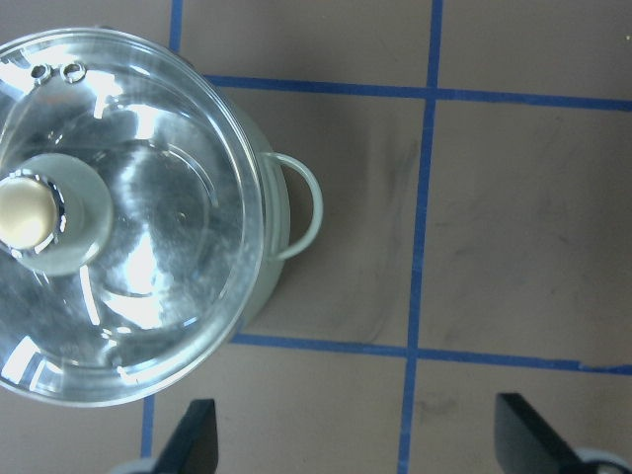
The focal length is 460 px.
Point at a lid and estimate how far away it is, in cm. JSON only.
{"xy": [132, 219], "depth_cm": 33.4}
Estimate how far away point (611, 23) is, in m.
0.404
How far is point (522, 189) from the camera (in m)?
0.412
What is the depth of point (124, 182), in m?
0.334
